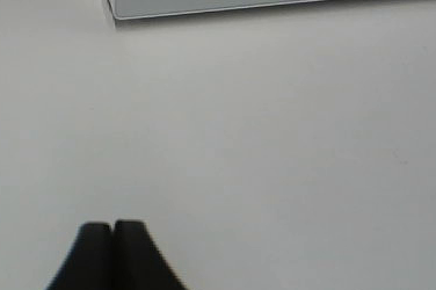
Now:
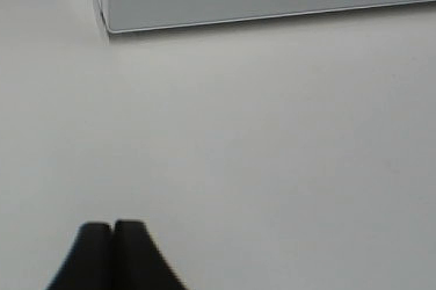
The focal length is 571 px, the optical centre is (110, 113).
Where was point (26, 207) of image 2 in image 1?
[32, 194]
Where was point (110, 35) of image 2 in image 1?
[117, 22]
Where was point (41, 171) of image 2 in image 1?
[47, 158]
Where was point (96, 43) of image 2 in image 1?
[103, 31]
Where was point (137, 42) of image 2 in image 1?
[144, 29]
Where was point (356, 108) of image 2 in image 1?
[365, 97]
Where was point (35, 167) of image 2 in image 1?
[41, 155]
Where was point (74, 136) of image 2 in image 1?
[81, 123]
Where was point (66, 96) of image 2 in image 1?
[72, 83]
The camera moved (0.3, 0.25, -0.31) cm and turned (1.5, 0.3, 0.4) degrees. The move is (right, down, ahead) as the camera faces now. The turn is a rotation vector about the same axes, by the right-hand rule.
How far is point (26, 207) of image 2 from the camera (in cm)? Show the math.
In image 1: (32, 194)
Lens distortion: small
With the camera's turn undone = (32, 194) rotated by (-1.5, -0.3, -0.4) degrees = (29, 210)
Shift in x = 29 - 26 = 3 px, too small to triangulate
Depth by eye ≈ 42.5 cm
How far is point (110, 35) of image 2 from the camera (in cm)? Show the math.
In image 1: (117, 22)
Lens distortion: small
With the camera's turn undone = (117, 22) rotated by (-1.5, -0.3, -0.4) degrees = (113, 37)
Shift in x = 113 - 110 = 3 px, too small to triangulate
Depth by eye ≈ 55.1 cm
